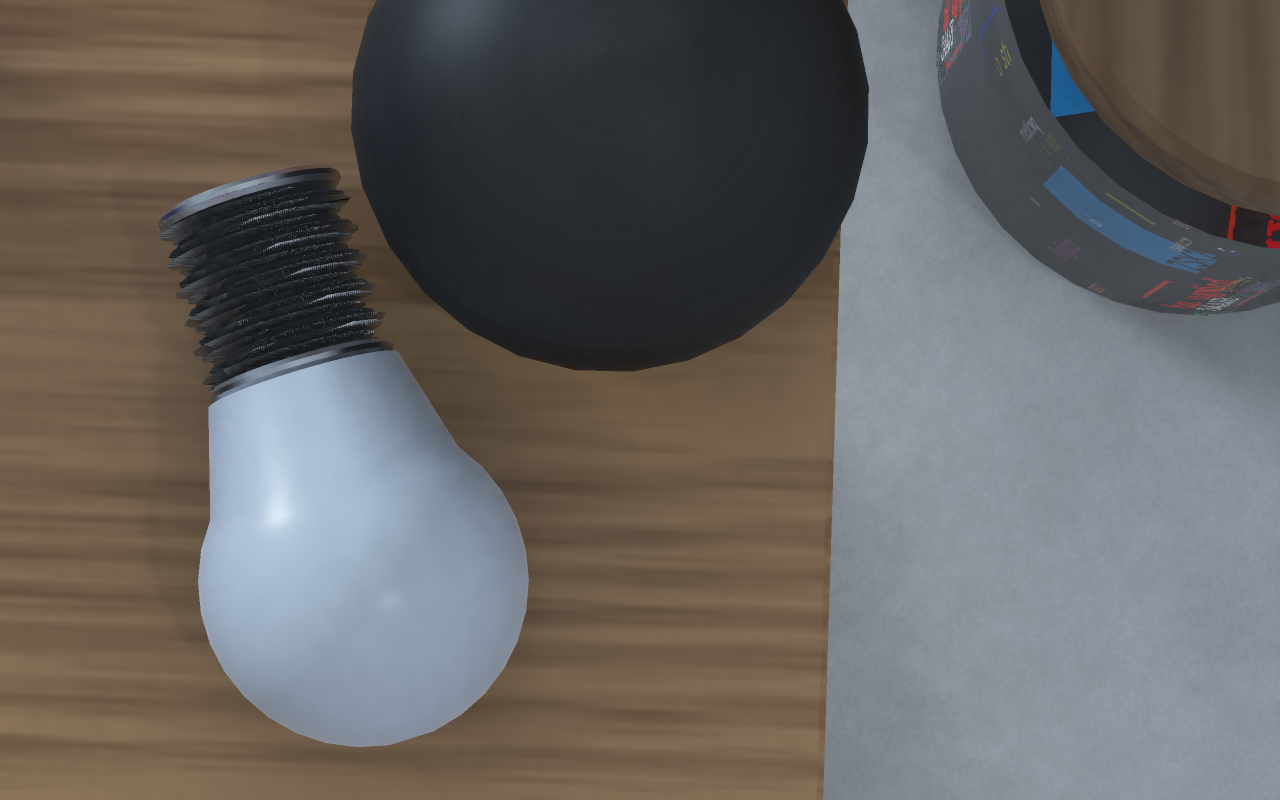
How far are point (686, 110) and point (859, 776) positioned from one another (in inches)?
6.75

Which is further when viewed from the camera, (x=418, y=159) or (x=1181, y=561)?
(x=1181, y=561)

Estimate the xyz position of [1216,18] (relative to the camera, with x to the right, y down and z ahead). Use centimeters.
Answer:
(7.6, -5.1, 42.1)

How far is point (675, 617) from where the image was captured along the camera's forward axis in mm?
439

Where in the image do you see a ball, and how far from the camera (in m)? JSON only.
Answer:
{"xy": [610, 164], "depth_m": 0.379}

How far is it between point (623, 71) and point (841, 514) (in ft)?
0.522

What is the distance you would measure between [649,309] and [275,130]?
7.9 centimetres

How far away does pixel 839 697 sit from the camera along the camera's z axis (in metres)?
0.519

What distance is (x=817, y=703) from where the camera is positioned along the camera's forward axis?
43.8 cm

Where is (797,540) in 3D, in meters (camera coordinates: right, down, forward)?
(0.022, 0.019, 0.440)

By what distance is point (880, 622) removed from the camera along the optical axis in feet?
1.707

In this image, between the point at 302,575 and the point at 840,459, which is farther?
the point at 840,459

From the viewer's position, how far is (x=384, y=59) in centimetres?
39.3

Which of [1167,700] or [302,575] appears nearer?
[302,575]

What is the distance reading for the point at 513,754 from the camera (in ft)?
1.434

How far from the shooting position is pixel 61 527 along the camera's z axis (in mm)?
439

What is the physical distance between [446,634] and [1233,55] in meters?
0.129

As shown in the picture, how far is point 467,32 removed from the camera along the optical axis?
383mm
